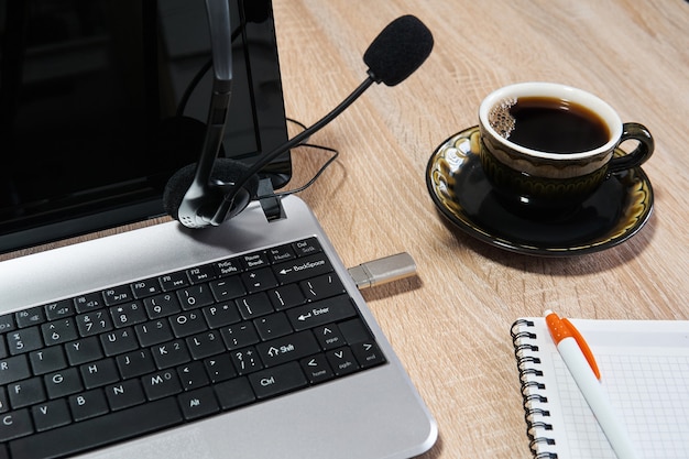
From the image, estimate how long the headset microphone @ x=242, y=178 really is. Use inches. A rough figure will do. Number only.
7

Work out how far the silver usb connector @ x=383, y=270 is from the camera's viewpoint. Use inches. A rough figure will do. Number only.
25

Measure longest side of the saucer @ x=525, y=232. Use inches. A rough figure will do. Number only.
5

